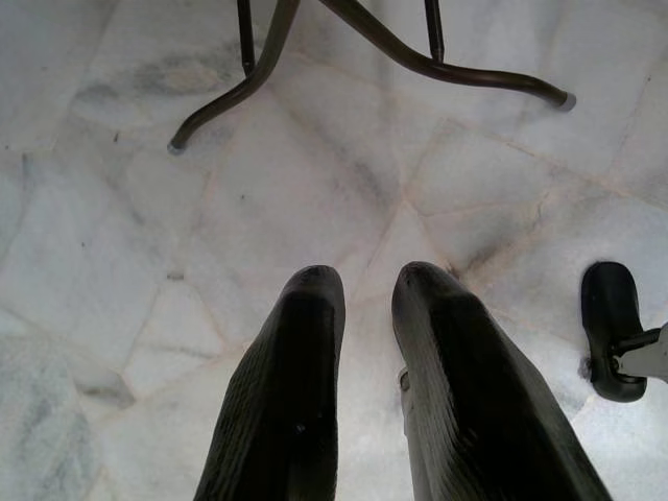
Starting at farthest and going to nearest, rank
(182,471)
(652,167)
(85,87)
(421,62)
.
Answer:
(85,87), (182,471), (652,167), (421,62)

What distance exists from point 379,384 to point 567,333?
0.29 m

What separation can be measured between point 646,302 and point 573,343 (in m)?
0.12

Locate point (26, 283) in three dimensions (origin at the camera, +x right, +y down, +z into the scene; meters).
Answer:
(-0.570, 0.062, 0.786)

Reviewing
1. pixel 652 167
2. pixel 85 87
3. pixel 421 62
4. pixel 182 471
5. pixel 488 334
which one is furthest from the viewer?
pixel 85 87

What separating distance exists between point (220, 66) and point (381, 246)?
417 millimetres

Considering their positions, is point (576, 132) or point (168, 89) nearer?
point (576, 132)

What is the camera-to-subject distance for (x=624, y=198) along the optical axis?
2.039ft

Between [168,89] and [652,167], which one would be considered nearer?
[652,167]

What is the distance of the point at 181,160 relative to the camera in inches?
29.11

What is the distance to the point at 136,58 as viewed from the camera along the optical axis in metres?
0.80

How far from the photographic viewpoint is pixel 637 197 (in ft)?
2.03

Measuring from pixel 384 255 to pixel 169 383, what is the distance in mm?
420

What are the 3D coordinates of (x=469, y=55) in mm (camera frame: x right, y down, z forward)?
(203, -299, 662)

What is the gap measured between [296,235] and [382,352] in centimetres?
22.8

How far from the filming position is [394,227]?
670mm

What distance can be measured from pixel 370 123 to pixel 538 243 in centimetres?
31.5

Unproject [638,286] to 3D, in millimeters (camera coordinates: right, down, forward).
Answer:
(431, 53, 614)

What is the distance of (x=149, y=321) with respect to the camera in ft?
2.41

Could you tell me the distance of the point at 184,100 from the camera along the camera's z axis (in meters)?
0.75

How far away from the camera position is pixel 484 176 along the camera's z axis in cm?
65.1

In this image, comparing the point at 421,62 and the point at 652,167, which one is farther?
the point at 652,167

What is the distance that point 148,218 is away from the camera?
0.74 meters
